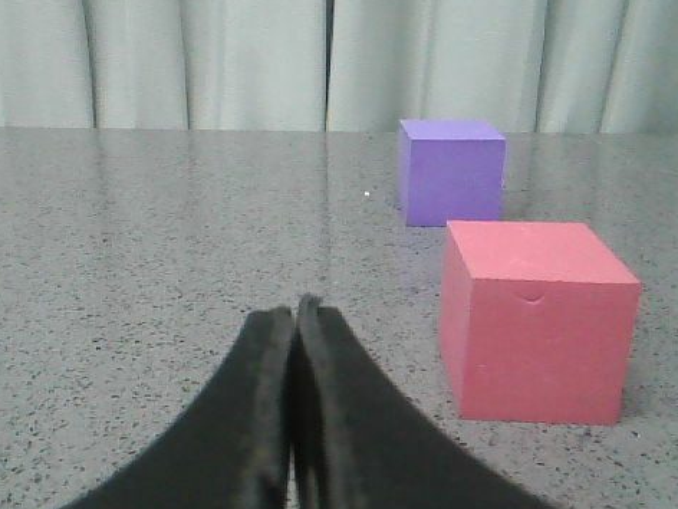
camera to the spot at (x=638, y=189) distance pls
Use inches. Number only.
22.1
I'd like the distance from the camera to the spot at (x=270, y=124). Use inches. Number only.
28.5
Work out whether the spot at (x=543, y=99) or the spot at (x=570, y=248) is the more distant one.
spot at (x=543, y=99)
